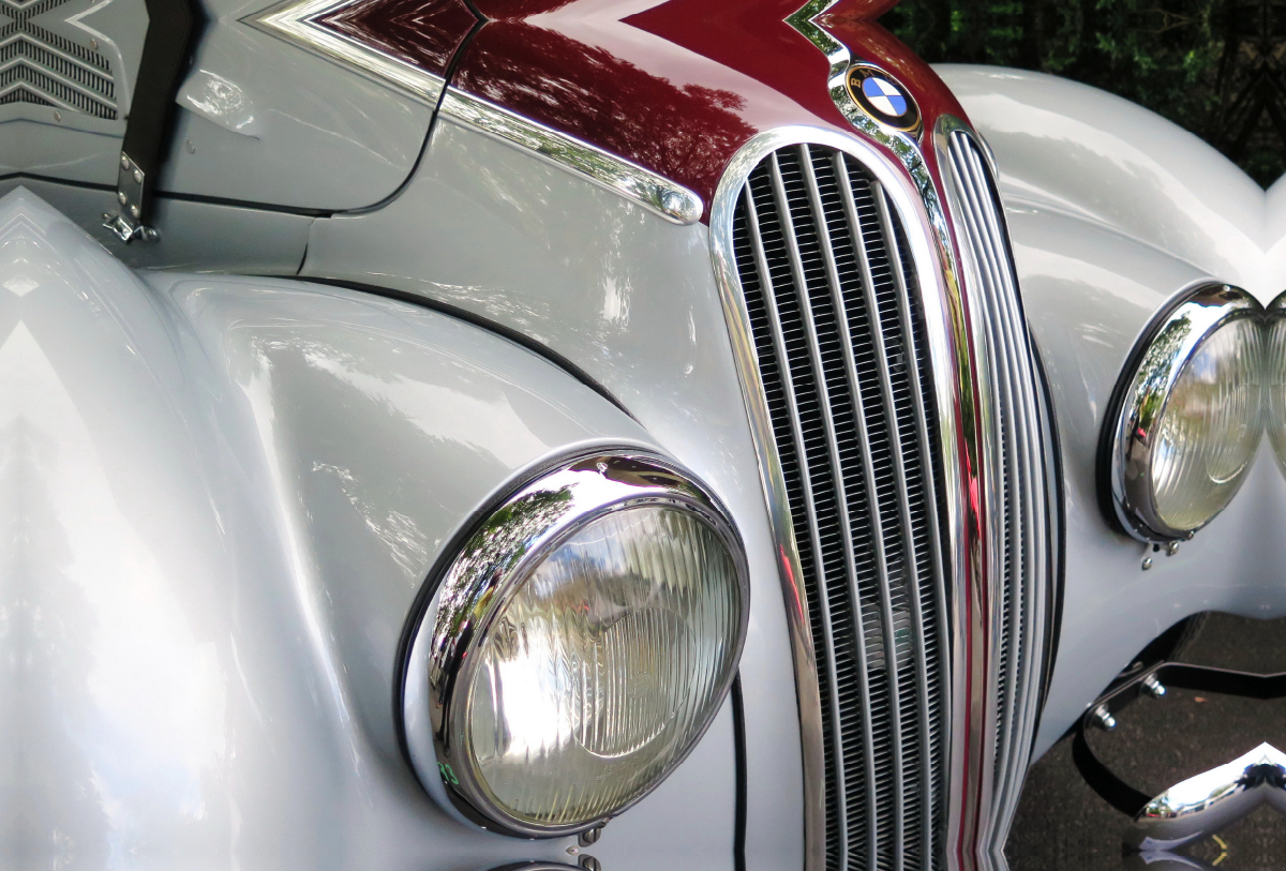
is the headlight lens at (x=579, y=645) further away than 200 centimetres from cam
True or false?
False

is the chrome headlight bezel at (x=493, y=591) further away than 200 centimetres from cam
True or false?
False

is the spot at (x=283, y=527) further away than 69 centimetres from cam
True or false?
True

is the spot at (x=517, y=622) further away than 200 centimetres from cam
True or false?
False

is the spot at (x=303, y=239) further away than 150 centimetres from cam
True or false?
False

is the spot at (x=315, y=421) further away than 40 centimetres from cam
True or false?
True

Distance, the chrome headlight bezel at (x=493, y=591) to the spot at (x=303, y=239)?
39.2 centimetres

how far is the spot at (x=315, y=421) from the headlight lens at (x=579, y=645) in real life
18.6 centimetres

